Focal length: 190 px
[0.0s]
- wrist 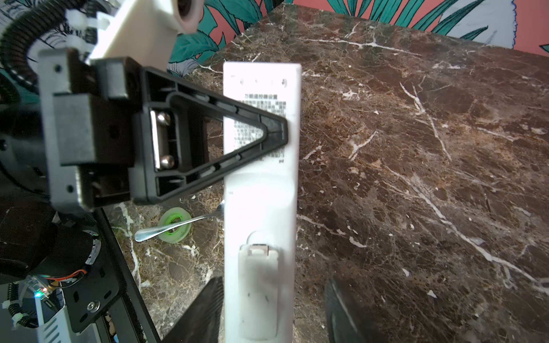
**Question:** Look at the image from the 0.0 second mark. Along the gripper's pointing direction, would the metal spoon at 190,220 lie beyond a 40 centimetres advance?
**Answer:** no

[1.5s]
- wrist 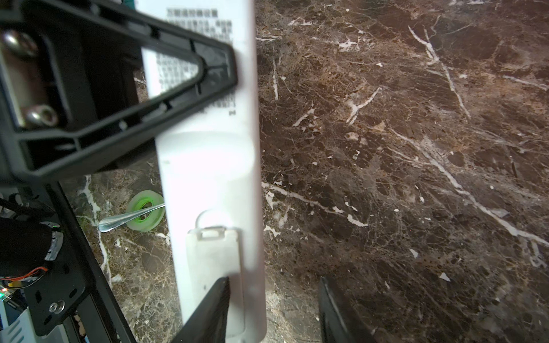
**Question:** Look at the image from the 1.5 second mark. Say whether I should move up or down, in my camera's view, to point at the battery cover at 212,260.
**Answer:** up

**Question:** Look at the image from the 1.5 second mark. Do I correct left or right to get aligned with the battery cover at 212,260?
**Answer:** left

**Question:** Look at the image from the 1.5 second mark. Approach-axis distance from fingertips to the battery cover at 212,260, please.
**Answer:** 0.5 centimetres

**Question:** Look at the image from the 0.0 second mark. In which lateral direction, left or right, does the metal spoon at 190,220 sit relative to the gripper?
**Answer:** left

